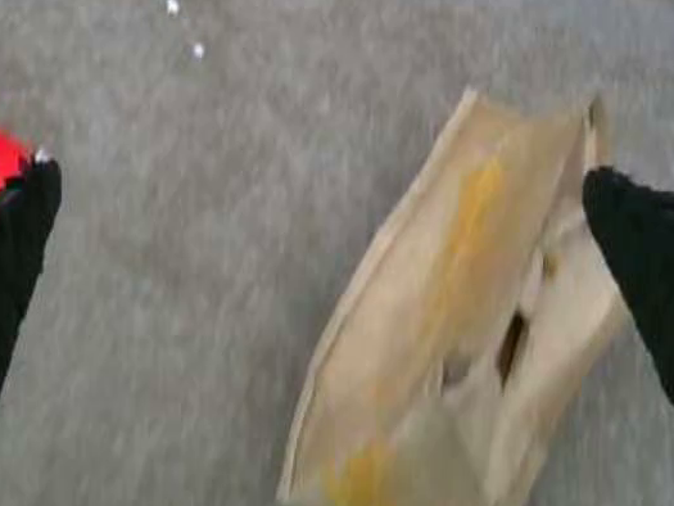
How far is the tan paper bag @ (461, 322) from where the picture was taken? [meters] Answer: around 0.241 m
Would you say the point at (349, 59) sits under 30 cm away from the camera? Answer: no
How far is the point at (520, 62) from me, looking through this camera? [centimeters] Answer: around 38.0 cm
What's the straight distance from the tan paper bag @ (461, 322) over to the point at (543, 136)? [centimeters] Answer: around 7.9 cm
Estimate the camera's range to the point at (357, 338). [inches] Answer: around 10.1 in
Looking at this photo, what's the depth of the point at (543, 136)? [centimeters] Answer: around 27.6 cm
